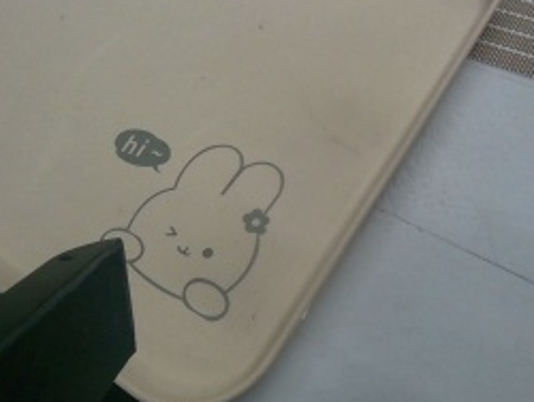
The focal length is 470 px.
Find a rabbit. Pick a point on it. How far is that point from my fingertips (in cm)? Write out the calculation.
Where the fingertips would meet: pixel (354, 253), depth: about 11.2 cm
Rabbit: pixel (195, 232), depth: about 19.9 cm
Ahead = object depth - fingertip depth = 19.9 - 11.2 = 8.7 cm
Right of the fingertips: about -6.1 cm
Down from the fingertips: about -0.4 cm
Straight-line distance = sqrt(ahead^2 + right^2 + down^2) = sqrt(8.7^2 + (-6.1)^2 + (-0.4)^2) = 10.6 cm
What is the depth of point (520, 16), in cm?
23.8
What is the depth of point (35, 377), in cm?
6.1
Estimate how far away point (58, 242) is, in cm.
20.4
